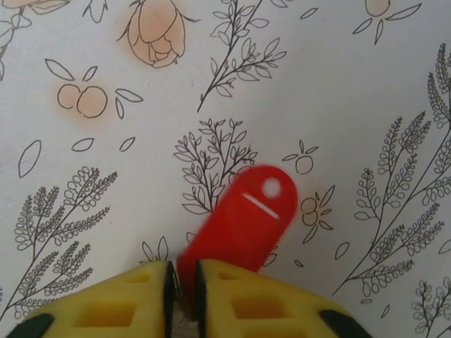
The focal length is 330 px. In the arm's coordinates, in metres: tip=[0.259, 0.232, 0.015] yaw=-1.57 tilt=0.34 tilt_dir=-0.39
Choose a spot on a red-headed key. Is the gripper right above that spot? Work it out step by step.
Red-headed key: pixel (248, 221)
Going straight down, the gripper lands at: (182, 269)
Offset right in the image ≈ 0.020 m
Offset up in the image ≈ 0.014 m
Image right, in the arm's axes = (cos(yaw), sin(yaw)) = (cos(-1.57), sin(-1.57)) = (0.001, -1.000)
Image up, in the arm's axes = (-sin(yaw), cos(yaw)) = (1.000, 0.001)
Move = offset right · image right + offset up · image up = 0.020 · (0.001, -1.000) + 0.014 · (1.000, 0.001) = (0.014, -0.020) m
New position = tip + move = (0.259, 0.232) + (0.014, -0.020) = (0.273, 0.212) m
Distance to move = √(0.014² + (-0.020)²) = 0.024 m
Lined up (within 0.02 m)? 0.024 ≥ 0.02, so no
